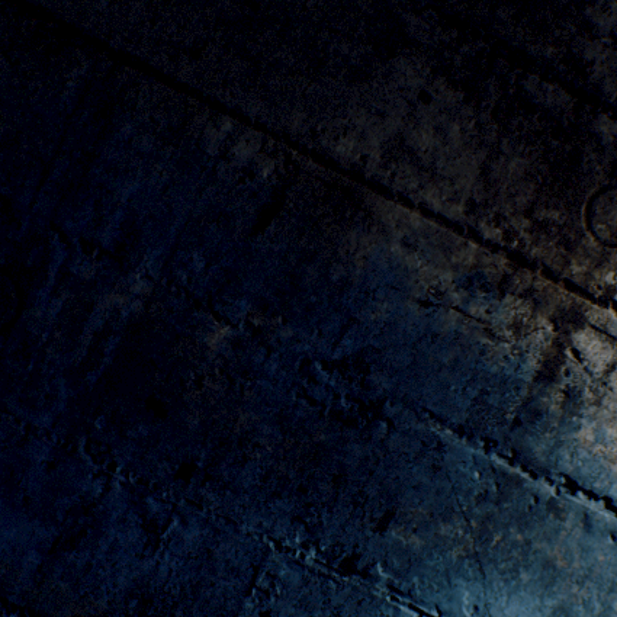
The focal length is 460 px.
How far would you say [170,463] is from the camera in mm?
805

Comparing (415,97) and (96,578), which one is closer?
(96,578)

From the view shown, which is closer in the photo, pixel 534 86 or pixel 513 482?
pixel 513 482

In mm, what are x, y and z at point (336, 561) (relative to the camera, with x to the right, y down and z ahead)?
(51, 476, 825)

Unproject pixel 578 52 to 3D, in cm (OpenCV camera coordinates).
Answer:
(49, -46, 98)

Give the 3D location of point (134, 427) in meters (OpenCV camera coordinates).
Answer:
(-0.32, 0.22, 0.80)

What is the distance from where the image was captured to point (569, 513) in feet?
2.92

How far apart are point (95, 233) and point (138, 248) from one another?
0.27 ft

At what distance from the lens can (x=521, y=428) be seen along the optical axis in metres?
0.90

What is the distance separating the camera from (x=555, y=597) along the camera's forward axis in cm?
87

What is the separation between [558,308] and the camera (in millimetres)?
928

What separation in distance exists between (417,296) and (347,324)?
5.5 inches

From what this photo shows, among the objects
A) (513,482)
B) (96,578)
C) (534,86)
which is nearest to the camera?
(96,578)

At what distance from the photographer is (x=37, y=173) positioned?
0.83m

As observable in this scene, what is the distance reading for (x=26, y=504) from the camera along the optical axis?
0.76 metres

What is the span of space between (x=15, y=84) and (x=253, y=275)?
1.76 feet

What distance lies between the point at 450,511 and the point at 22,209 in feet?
3.16

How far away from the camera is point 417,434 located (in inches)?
34.2

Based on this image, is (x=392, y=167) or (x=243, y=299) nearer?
(x=243, y=299)

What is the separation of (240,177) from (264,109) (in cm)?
13

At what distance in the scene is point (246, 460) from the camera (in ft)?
2.70

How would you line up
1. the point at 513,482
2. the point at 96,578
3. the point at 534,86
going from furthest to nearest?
the point at 534,86, the point at 513,482, the point at 96,578

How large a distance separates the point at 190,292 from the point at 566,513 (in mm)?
827
